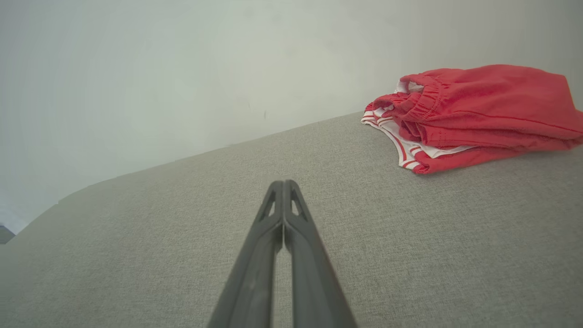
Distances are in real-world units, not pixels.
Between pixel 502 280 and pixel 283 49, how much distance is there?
56.0cm

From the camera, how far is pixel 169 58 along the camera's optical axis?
543mm

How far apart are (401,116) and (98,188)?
0.611m

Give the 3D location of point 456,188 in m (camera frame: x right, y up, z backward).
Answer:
(0.157, -0.008, -0.209)

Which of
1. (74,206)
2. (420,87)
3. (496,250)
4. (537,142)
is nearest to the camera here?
(496,250)

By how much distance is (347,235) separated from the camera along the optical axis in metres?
0.202

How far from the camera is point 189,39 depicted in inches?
20.51

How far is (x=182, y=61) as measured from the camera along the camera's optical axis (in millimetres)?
546

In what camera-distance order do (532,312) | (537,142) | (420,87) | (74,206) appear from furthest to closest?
(74,206) > (420,87) > (537,142) > (532,312)

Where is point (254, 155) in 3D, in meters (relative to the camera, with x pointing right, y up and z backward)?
(-0.063, 0.044, -0.382)

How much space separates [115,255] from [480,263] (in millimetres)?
370

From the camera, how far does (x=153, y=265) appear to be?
0.236 metres

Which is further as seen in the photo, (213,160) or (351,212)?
(213,160)

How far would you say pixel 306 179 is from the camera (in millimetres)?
279

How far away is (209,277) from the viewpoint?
20.7 cm

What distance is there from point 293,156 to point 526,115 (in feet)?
0.853

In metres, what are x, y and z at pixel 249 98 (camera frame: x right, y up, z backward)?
(-0.111, 0.218, -0.587)

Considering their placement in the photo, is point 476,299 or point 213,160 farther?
point 213,160

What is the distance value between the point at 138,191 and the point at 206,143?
298 millimetres

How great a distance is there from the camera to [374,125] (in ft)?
1.153

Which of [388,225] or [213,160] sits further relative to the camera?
[213,160]

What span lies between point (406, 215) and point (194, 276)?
0.207 metres

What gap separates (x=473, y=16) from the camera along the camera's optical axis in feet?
1.528
